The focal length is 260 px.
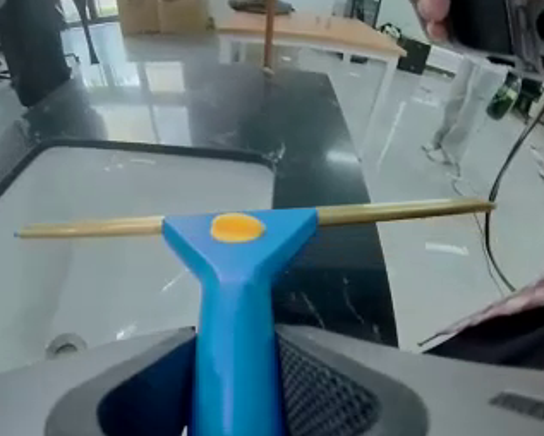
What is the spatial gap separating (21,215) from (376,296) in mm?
335

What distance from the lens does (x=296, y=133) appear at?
0.995ft

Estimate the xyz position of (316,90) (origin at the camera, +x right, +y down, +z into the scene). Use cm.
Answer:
(7.6, -20.3, 38.8)

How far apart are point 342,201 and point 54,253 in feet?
0.86

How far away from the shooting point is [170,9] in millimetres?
2711

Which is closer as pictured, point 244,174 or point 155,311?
point 155,311

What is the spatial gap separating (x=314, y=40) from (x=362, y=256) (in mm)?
1334

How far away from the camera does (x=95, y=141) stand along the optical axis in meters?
0.27

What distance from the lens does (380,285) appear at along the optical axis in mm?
187

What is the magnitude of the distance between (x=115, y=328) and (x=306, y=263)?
5.35 inches

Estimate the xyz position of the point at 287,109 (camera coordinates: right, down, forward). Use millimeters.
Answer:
(24, -150, 340)

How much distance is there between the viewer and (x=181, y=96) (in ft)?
1.15

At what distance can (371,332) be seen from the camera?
16.5 cm

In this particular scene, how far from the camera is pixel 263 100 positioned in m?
0.35

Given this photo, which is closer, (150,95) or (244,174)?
(244,174)

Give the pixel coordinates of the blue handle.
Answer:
(237,417)

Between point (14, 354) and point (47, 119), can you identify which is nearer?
point (14, 354)

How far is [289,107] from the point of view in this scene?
13.55 inches
